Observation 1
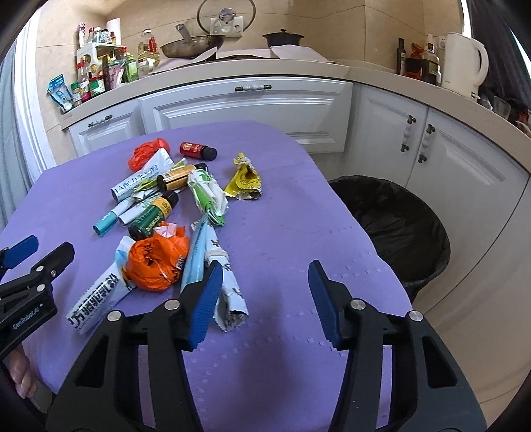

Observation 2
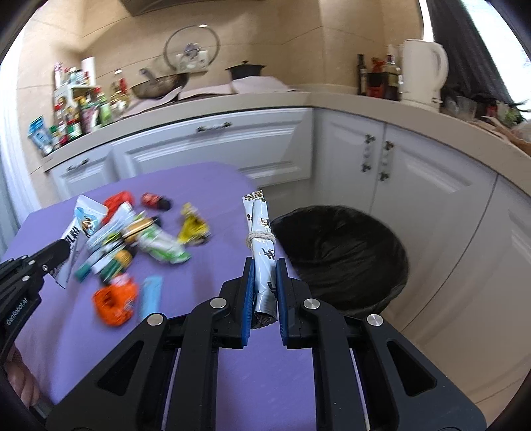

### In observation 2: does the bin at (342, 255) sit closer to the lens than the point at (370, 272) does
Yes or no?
No.

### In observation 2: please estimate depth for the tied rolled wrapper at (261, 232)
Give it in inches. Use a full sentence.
Looking through the camera, the tied rolled wrapper at (261, 232) is about 5.6 inches away.

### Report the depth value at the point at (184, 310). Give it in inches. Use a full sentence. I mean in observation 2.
The depth of the point at (184, 310) is 6.7 inches.

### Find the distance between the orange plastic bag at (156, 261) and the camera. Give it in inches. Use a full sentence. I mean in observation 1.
The range from the camera to the orange plastic bag at (156, 261) is 5.1 inches.

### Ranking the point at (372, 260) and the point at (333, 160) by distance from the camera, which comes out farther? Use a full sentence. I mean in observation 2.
Given the point at (372, 260) and the point at (333, 160), the farther one from the lens is the point at (333, 160).

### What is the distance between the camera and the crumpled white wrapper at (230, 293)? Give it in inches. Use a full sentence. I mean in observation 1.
Along the camera's viewing axis, the crumpled white wrapper at (230, 293) is 4.5 inches out.

